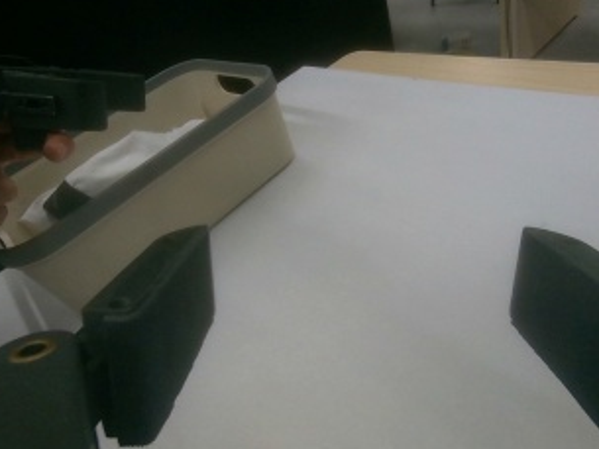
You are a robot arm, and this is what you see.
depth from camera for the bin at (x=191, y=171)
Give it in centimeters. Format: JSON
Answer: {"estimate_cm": 35.4}
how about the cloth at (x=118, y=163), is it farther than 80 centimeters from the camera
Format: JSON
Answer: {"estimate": false}
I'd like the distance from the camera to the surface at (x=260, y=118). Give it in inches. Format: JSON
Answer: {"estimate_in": 15.1}
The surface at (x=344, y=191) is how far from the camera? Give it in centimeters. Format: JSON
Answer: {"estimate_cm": 37.0}
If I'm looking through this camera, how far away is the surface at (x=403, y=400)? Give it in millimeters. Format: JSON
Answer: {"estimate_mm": 221}
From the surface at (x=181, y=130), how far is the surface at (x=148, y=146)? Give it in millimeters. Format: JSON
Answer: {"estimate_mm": 49}
